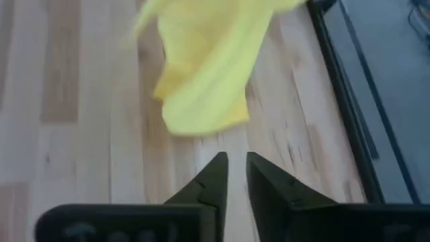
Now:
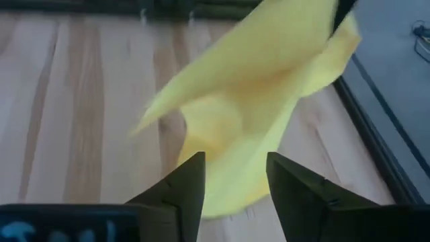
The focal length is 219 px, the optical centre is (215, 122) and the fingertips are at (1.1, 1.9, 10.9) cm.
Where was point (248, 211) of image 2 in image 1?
[218, 136]
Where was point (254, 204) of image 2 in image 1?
[225, 132]
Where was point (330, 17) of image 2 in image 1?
out of view
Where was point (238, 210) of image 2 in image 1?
[209, 135]
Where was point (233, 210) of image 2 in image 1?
[204, 134]
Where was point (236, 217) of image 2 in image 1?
[207, 141]
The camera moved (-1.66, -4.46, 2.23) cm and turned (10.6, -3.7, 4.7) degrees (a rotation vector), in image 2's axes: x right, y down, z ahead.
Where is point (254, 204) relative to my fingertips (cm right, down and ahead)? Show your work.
Match in image 1: (225, 132)
Lens distortion: small
Corrected for the turn = (225, 132) rotated by (-10.6, 3.7, -4.7) degrees = (242, 172)
Shift in y = 172 - 204 = -32 px
Pixels from centre = 172 - 122 = 50 px
Depth = (focal length * move down - pixels from centre * move ahead) / shift = (219 * (-4.46) - 50 * 2.23) / (-32) = (-976.74 - 111.5) / (-32) = -1088.24 / (-32) = 34.0 cm
Right of the camera ≈ 6.2 cm
Down from the camera ≈ 12.9 cm
Offset = (right, down, depth) - fingertips = (6.2, 12.9, 34.0) - (1.1, 1.9, 10.9) = (5.1, 11.0, 23.1) cm
Between the fingers? no
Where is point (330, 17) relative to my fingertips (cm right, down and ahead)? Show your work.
Match in image 1: out of view, so can't triangulate
Depth by eye ≈ 9.2 cm
Right of the camera = (x - centre x) * depth / focal length = (330 - 215) * 9.2 / 219 = 4.8 cm
Down from the camera = (y - centre y) * depth / focal length = (17 - 122) * 9.2 / 219 = -4.4 cm
Offset = (right, down, depth) - fingertips = (4.8, -4.4, 9.2) - (1.1, 1.9, 10.9) = (3.7, -6.3, -1.7) cm
Between the fingers? no
